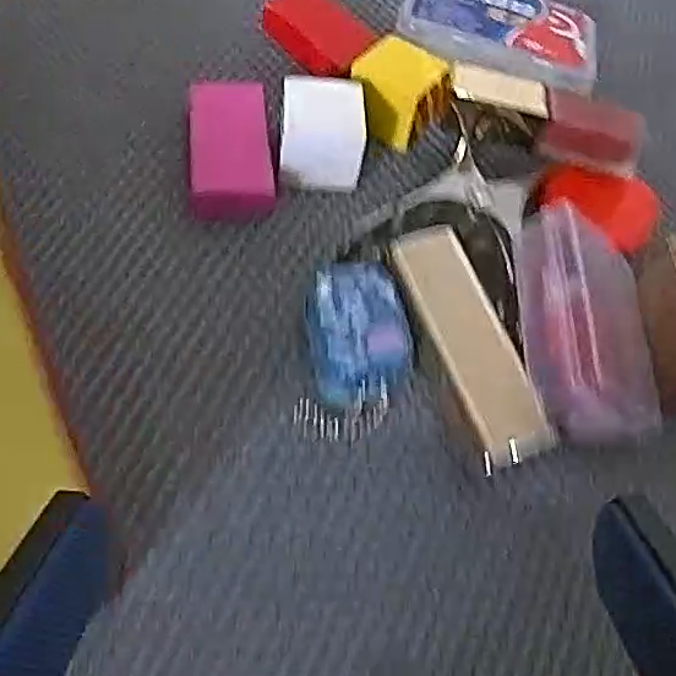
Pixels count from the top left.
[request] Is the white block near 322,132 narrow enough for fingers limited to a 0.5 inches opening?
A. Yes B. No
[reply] B
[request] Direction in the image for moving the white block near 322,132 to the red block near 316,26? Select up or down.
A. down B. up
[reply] B
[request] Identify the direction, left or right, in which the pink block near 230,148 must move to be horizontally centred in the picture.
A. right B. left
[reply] A
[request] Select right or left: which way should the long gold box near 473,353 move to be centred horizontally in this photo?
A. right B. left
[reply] B
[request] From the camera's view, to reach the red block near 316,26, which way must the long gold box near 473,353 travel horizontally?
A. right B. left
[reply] B
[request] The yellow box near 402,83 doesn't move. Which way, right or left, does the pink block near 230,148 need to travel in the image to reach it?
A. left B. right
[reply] B
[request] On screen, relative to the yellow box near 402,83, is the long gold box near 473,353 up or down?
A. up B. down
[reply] B
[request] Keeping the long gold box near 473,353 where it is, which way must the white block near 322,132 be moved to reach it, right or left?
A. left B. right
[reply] B
